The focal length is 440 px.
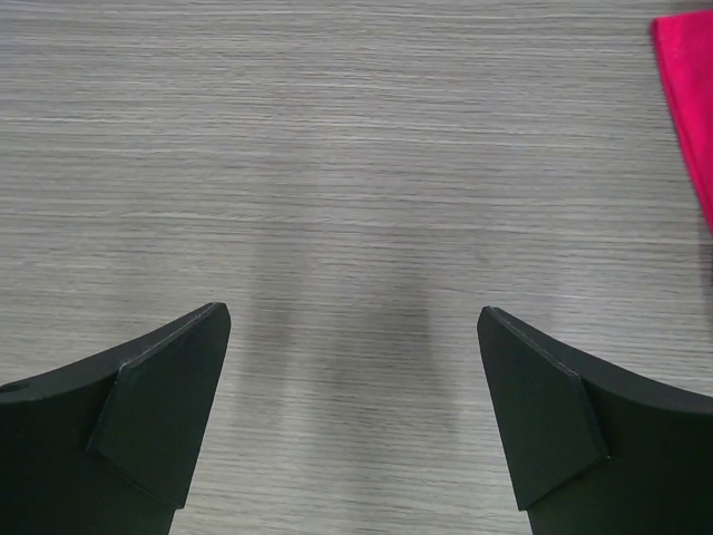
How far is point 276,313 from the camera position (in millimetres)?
216

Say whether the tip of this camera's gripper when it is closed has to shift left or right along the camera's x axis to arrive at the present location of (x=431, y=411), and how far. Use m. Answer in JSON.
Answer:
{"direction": "right", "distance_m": 0.037}

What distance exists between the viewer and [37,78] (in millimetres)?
244

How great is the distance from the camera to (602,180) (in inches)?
8.57

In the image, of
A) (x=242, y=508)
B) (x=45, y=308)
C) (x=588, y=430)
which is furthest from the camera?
(x=45, y=308)

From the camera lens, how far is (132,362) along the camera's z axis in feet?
0.30

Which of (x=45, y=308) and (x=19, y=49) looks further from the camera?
(x=19, y=49)

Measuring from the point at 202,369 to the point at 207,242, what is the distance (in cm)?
11.0

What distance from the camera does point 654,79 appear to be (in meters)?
0.23

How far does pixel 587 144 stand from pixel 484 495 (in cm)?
17.9

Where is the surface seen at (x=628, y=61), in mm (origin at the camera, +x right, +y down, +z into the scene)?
(143, -108, 227)

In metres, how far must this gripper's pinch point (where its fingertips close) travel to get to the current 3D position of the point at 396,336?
0.07

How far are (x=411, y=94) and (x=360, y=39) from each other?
4.3 cm

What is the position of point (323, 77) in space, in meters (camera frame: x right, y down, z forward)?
(-0.019, -0.102, 0.235)

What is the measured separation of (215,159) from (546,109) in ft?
0.58

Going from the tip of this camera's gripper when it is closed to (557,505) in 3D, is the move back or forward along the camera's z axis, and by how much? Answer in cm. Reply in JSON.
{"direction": "back", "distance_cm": 5.7}

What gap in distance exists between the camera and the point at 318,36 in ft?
0.79

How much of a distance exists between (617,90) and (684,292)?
0.11m

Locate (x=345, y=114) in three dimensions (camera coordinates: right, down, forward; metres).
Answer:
(-0.007, -0.081, 0.231)

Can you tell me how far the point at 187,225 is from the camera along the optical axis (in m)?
0.23

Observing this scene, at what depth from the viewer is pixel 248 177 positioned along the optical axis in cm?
22.8

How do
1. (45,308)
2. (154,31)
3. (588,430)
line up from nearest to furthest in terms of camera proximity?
(588,430), (45,308), (154,31)

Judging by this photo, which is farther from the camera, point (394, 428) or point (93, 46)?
point (93, 46)

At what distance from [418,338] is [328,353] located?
0.04 metres

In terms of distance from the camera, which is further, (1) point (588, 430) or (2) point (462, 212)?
(2) point (462, 212)

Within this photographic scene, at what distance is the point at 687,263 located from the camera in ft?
0.69

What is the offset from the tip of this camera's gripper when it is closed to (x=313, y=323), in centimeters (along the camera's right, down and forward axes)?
(-1.9, 1.0, 6.5)
